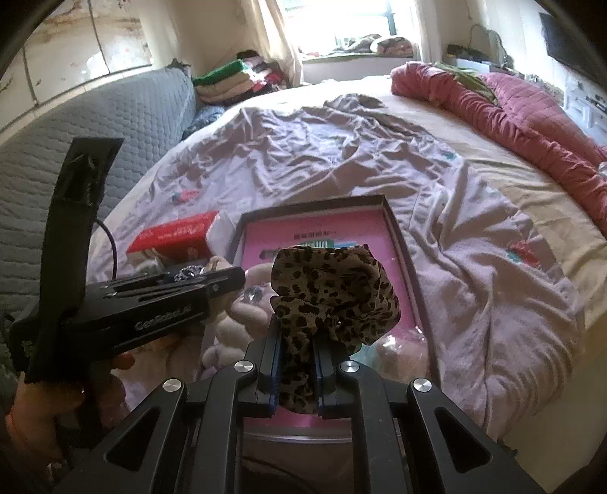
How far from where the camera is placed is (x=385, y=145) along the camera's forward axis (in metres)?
0.489

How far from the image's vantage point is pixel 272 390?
0.230ft

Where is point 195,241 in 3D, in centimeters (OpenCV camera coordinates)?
(-13.0, -2.4, 27.4)

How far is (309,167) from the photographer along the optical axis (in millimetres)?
480

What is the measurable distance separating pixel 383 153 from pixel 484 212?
0.268m

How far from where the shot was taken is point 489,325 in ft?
0.590

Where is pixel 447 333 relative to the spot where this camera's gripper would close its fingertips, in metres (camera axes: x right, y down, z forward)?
(0.154, 0.040, 0.071)

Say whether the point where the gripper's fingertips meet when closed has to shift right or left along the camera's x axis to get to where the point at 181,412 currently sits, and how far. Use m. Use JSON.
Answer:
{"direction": "left", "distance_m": 0.038}

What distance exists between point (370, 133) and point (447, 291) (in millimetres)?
491

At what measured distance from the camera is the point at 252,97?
1.477 meters

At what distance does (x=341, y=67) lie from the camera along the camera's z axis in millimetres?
2052

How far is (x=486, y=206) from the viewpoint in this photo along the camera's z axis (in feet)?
0.921

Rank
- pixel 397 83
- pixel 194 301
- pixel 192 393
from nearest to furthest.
1. pixel 192 393
2. pixel 194 301
3. pixel 397 83

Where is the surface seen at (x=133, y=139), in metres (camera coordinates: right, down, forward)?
(-0.802, -0.581, 0.809)

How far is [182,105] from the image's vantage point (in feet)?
3.935

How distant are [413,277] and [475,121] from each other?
0.740 m

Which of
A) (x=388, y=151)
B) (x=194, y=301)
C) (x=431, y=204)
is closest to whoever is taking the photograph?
(x=194, y=301)

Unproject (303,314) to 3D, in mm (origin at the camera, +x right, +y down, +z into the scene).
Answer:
(2, 24, 103)

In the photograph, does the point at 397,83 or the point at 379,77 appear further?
the point at 379,77

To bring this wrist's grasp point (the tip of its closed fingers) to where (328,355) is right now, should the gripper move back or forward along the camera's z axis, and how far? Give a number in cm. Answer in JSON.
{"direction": "back", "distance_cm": 4.3}

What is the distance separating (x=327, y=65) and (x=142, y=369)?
3092mm

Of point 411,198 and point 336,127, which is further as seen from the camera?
point 336,127

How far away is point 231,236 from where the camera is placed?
328 millimetres

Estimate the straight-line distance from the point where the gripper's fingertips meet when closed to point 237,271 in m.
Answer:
0.080

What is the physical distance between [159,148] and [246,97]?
926mm

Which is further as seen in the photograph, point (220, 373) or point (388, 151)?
point (388, 151)

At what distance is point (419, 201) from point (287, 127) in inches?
22.54
